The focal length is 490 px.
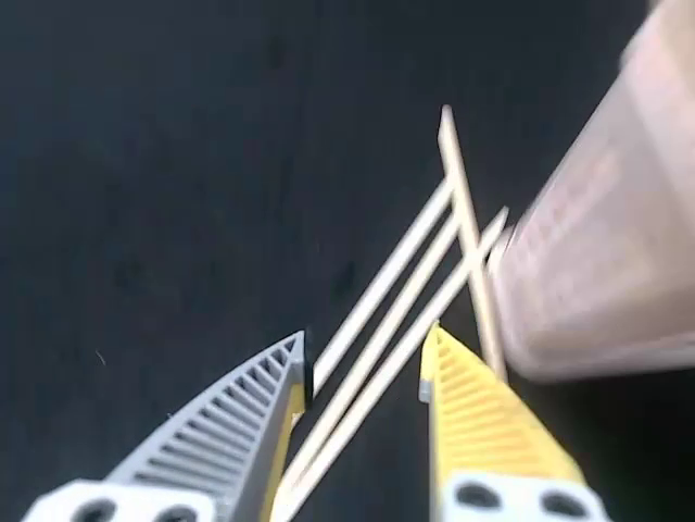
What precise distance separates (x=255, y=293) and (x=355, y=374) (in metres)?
0.064

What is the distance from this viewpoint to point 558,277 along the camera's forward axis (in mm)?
178

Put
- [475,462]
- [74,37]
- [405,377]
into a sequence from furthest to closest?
[74,37] > [405,377] > [475,462]

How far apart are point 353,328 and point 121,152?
6.46 inches

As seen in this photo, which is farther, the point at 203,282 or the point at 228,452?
the point at 203,282

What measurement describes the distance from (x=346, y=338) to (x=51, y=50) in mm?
253

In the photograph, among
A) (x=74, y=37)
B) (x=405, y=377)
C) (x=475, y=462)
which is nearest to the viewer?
(x=475, y=462)

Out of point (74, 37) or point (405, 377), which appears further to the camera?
point (74, 37)

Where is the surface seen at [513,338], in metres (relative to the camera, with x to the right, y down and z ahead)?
(0.083, 0.039, 0.231)

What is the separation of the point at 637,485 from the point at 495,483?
19.2 centimetres

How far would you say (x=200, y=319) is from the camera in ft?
0.813

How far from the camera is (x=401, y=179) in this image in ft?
0.864

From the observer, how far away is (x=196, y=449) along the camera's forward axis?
8.6cm

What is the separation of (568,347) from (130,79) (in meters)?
0.273

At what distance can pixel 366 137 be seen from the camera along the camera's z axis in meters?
0.272

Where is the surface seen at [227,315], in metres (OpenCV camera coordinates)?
(-0.054, 0.031, 0.248)

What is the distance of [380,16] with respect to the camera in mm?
297

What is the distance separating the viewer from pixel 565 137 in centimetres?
26.5

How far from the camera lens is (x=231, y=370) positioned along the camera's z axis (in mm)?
240

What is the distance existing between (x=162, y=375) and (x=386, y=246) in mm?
127

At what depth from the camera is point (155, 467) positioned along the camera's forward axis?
8.3cm

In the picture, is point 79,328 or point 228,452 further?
point 79,328

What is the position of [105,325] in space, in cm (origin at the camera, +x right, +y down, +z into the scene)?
(-11.6, 3.6, 25.1)
